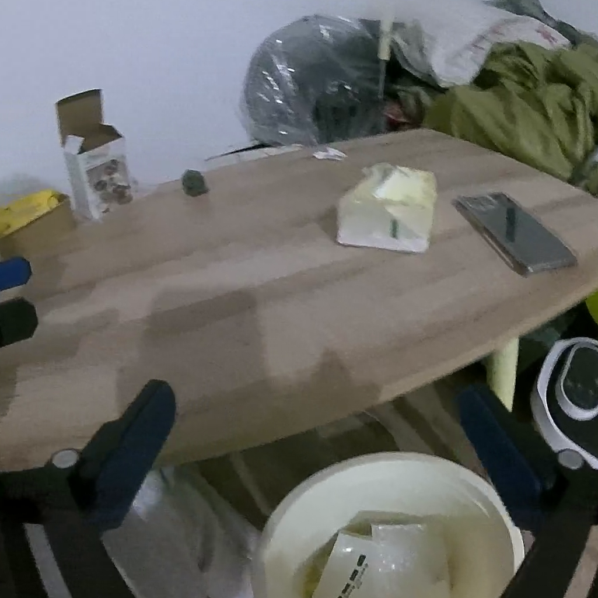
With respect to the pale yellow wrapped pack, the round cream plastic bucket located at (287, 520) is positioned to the left in the frame.
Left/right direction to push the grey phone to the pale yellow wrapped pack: left.
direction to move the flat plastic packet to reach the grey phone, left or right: right
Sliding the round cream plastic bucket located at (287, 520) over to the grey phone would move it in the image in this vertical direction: up.
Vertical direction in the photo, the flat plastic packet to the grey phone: up.
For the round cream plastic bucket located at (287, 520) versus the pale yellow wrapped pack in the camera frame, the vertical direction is down.
